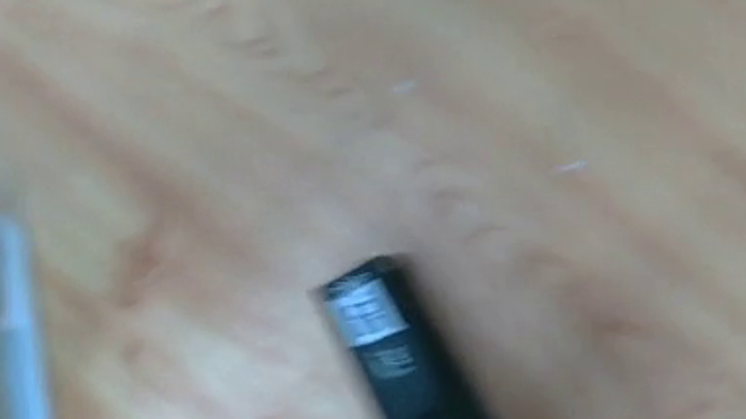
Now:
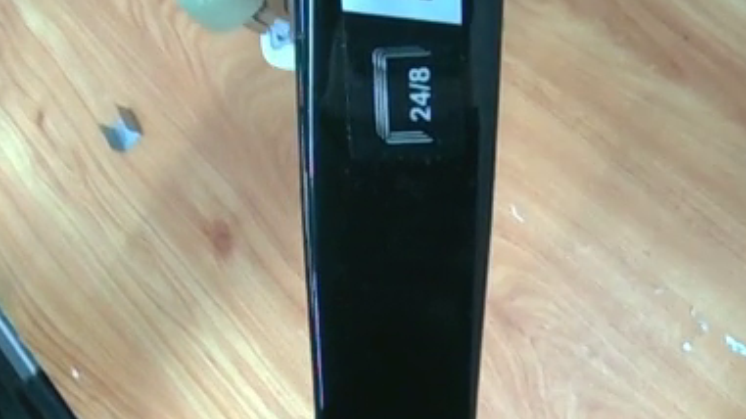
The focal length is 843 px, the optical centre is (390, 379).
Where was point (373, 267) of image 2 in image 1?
out of view
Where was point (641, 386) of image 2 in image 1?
out of view
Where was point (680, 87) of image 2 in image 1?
out of view
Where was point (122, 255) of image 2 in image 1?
out of view
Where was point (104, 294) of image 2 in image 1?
out of view
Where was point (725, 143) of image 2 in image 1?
out of view
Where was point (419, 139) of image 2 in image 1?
moved
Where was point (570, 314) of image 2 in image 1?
out of view
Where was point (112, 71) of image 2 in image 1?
out of view
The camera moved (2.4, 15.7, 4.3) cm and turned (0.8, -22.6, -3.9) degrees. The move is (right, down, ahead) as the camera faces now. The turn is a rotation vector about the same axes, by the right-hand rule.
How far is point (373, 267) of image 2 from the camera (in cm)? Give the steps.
Match in image 1: out of view, so can't triangulate
Depth by eye ≈ 11.9 cm
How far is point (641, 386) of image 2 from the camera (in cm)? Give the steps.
Match in image 1: out of view, so can't triangulate
Depth by eye ≈ 24.9 cm
